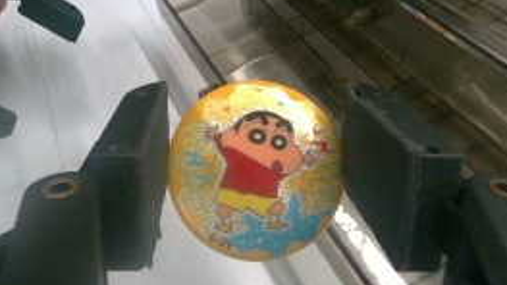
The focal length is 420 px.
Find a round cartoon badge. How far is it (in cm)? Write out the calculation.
Pixel: (255, 162)
Opposite edges: (255, 81), (255, 259)
Size in pixels = 259 − 81 = 178 px
True size ≈ 3.6 cm
Distance = focal length × true size ÷ size in pixels = 420 × 3.6 ÷ 178 = 8.5 cm
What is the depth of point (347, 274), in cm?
14.6
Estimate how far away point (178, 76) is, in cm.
29.6
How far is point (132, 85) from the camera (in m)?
0.295
